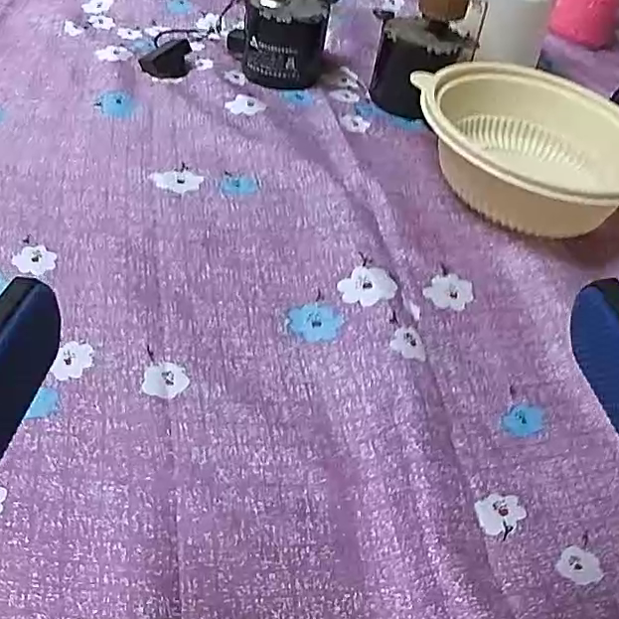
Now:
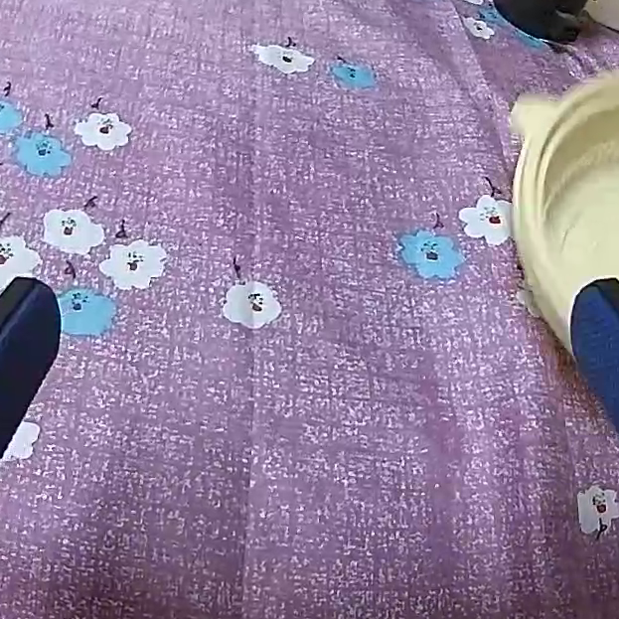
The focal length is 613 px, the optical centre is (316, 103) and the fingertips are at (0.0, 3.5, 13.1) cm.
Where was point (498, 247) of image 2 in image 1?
[372, 307]
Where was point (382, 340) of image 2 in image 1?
[278, 396]
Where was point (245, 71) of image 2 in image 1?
[146, 196]
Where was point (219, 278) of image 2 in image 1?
[136, 363]
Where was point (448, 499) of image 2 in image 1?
[351, 517]
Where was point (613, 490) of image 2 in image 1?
[514, 495]
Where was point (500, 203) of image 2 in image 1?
[372, 270]
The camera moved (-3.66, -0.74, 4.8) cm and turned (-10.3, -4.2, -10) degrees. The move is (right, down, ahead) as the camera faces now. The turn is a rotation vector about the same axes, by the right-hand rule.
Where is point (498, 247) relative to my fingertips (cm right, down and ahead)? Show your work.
Match in image 1: (372, 307)
Lens distortion: too large to triangulate
Depth ≈ 22.0 cm
Right of the camera ≈ 6.9 cm
Down from the camera ≈ 5.5 cm
Offset = (right, down, depth) − fingertips = (6.9, 5.5, 22.0) − (0.0, 3.5, 13.1) = (6.9, 2.0, 8.9) cm
Between the fingers? no
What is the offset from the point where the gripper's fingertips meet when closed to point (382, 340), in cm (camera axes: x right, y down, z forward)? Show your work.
Match in image 1: (278, 396)
Lens distortion: too large to triangulate
Depth ≈ 19.1 cm
Right of the camera ≈ 2.2 cm
Down from the camera ≈ 7.8 cm
Offset = (right, down, depth) − fingertips = (2.2, 7.8, 19.1) − (0.0, 3.5, 13.1) = (2.2, 4.3, 6.0) cm
Between the fingers? no
